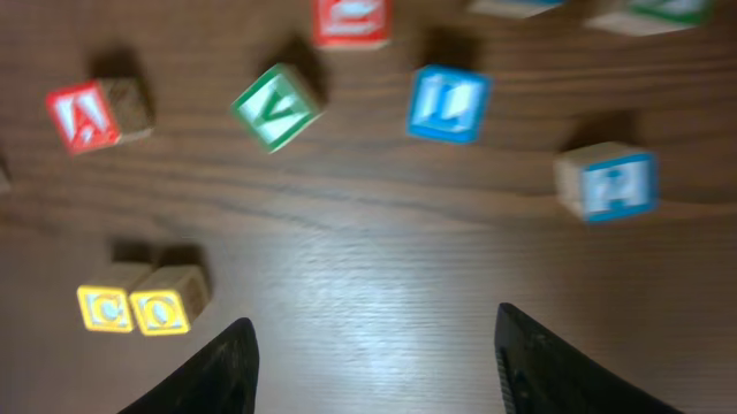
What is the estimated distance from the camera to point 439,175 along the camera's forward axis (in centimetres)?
21.1

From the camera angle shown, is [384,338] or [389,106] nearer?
[389,106]

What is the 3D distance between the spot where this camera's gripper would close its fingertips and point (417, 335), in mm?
166

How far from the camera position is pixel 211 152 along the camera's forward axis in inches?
8.46

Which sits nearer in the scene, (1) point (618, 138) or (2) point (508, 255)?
(1) point (618, 138)

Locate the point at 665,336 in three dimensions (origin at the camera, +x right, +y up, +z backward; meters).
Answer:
(0.192, -0.084, -0.237)

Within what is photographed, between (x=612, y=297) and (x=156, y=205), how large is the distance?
0.944ft

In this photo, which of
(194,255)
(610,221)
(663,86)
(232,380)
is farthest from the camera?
(194,255)

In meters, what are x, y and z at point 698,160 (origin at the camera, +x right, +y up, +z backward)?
(0.180, 0.024, -0.199)

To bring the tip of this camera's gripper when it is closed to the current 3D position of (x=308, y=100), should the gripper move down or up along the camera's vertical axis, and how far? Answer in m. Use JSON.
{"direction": "up", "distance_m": 0.085}

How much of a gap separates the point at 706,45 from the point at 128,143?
0.310 m

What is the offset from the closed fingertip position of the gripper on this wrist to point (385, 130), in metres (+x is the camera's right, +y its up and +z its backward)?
(0.011, 0.076, -0.110)

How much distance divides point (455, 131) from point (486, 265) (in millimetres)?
95

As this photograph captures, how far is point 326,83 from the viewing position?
0.198m

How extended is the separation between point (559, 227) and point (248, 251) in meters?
0.188

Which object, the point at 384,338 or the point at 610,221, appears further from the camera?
the point at 384,338

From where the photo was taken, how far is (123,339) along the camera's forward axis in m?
0.266

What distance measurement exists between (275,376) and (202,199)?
13.9cm

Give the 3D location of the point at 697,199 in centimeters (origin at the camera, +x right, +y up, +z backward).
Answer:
(18.6, 0.3, -20.6)

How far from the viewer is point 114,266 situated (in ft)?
0.784

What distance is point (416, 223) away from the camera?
22.2 cm

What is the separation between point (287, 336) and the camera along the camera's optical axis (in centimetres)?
25.5

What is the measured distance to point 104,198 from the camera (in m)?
0.229

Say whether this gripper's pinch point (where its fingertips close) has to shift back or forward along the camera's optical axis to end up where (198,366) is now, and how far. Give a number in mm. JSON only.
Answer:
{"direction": "back", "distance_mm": 25}

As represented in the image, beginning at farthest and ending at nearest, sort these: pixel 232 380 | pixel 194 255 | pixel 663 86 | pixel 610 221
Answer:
pixel 194 255
pixel 610 221
pixel 663 86
pixel 232 380

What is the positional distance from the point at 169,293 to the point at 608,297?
26.4cm

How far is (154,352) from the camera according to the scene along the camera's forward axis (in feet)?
0.878
